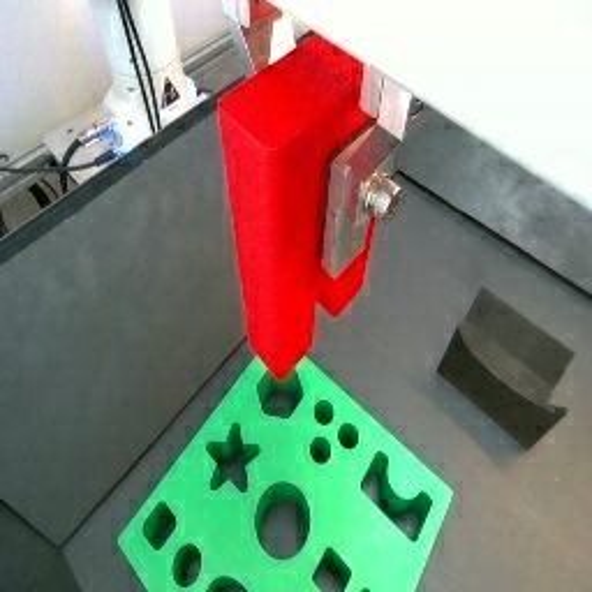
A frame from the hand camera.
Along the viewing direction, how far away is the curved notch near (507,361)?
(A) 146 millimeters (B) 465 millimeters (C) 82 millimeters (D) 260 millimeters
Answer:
B
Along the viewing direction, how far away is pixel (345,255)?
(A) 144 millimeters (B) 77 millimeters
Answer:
A
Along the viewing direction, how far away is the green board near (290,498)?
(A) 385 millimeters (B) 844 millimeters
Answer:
A
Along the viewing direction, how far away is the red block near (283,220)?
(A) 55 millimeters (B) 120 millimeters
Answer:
B
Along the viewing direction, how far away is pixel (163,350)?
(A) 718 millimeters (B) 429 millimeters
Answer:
B
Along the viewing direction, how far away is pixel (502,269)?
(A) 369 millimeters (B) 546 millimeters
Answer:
B
